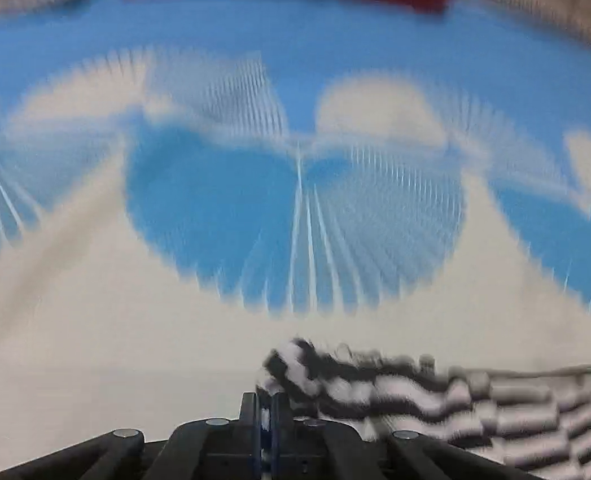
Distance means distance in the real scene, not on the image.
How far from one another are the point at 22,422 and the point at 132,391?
60mm

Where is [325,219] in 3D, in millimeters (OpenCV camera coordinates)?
(19, -13, 263)

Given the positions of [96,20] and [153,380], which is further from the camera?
[96,20]

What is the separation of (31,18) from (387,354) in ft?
2.175

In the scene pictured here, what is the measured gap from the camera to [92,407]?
0.166 meters

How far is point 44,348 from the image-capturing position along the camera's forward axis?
180mm

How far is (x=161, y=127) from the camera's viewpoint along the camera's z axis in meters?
0.305

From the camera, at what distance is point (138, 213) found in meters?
0.244

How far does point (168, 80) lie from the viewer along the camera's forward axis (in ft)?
1.173

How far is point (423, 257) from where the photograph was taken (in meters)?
0.256

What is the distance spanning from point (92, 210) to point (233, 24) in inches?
13.33

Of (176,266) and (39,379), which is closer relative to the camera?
(39,379)

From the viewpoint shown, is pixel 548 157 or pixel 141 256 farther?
pixel 548 157

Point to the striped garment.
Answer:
(590, 432)

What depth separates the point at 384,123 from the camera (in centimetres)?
35.3

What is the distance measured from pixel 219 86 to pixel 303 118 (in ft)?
0.278

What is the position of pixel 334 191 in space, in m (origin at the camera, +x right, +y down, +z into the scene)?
(0.026, -0.033, 0.282)

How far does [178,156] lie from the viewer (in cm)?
28.3
